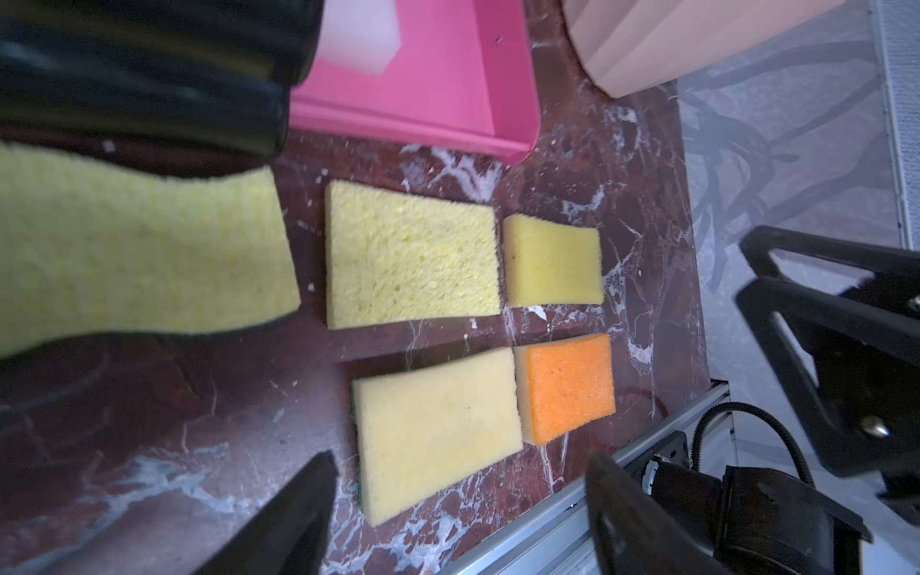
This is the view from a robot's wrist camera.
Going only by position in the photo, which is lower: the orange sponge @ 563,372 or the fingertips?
the fingertips
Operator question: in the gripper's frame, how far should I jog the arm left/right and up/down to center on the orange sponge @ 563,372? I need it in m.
right by 0.090 / down by 0.097
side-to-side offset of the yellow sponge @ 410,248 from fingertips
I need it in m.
left by 0.030
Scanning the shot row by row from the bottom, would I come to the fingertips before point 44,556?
no
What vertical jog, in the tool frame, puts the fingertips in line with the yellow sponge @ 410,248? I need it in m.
up by 0.016
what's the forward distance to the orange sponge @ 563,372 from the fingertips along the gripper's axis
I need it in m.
0.151
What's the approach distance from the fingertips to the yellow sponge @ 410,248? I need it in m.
0.129
